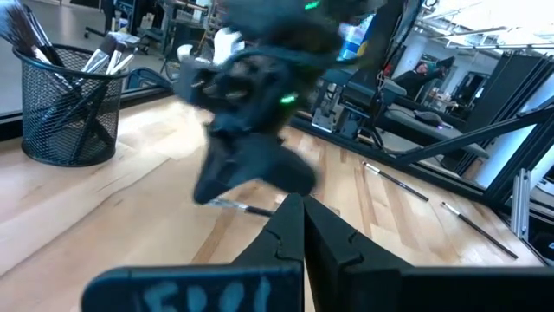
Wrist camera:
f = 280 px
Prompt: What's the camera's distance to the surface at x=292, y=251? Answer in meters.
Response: Roughly 0.064 meters.

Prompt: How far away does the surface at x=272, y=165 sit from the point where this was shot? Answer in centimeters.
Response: The surface at x=272, y=165 sits about 18.7 centimeters away.

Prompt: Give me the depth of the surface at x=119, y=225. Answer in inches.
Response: The surface at x=119, y=225 sits about 9.2 inches away.

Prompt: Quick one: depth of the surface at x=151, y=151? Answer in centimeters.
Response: About 35.1 centimeters from the camera.

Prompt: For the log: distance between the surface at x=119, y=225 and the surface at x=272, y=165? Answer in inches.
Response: My estimate is 5.8 inches.

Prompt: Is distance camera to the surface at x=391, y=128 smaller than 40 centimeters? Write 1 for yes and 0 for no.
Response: 0

